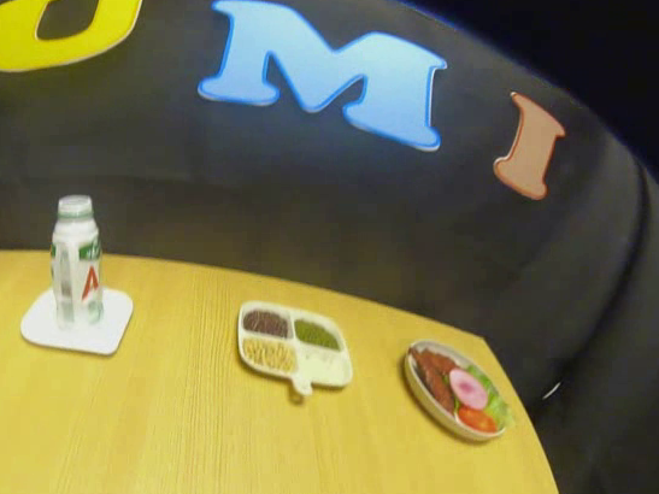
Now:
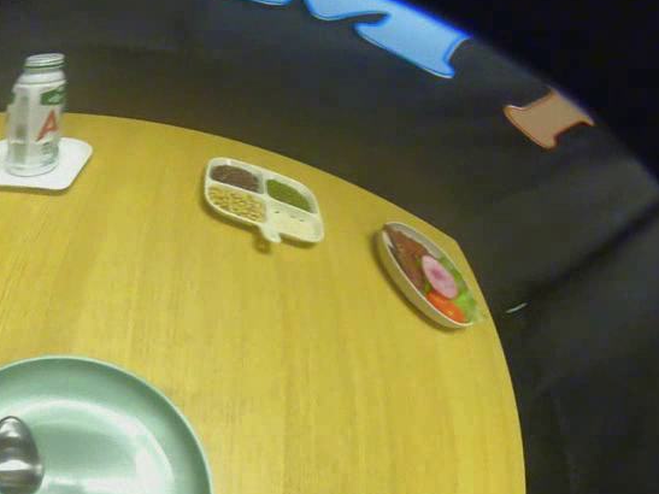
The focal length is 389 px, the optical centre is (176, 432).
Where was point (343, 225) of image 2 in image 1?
[371, 357]
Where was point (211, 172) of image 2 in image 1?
[243, 322]
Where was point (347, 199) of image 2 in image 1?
[372, 324]
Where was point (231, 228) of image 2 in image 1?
[266, 382]
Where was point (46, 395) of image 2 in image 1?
out of view
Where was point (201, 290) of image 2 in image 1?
[243, 451]
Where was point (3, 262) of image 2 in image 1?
[62, 428]
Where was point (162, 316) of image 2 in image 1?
[208, 479]
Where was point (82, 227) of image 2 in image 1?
[131, 392]
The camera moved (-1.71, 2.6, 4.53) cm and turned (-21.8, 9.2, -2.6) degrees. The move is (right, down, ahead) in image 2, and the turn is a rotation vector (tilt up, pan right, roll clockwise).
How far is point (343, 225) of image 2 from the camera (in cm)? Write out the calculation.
Same point in image 1: (371, 357)
Lens distortion: too large to triangulate
Depth by eye ≈ 46.9 cm
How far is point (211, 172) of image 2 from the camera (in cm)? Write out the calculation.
Same point in image 1: (243, 322)
Lens distortion: too large to triangulate
Depth by eye ≈ 40.3 cm
